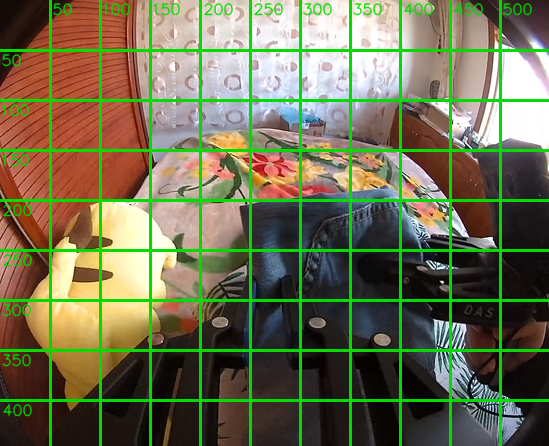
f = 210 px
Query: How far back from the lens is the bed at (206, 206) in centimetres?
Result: about 59.8cm
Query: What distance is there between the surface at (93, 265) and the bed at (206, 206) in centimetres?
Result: about 38.0cm
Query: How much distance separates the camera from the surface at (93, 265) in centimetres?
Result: about 25.4cm
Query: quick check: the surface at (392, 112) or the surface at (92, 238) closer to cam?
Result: the surface at (92, 238)
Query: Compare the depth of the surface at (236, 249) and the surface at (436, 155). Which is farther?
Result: the surface at (436, 155)
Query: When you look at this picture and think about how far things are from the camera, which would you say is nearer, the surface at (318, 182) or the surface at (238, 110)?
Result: the surface at (318, 182)
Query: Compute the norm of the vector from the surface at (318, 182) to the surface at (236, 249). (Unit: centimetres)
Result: about 47.1cm
